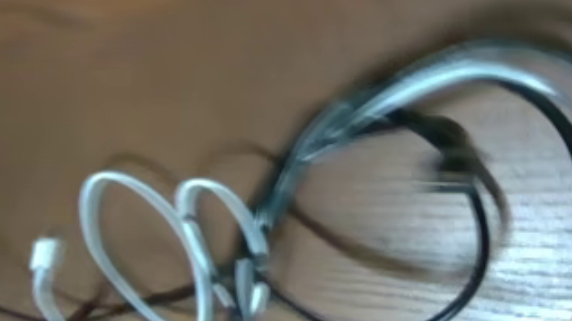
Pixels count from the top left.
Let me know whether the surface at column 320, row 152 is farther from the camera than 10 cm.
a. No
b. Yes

b.

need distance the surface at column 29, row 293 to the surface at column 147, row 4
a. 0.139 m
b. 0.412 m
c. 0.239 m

c.

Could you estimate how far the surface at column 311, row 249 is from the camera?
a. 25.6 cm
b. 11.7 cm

a.

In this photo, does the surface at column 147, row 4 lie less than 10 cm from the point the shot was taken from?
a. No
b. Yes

a.

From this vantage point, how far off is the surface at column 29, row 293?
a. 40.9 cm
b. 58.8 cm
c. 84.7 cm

a.

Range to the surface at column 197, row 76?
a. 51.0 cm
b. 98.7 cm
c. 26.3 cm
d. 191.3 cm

c.

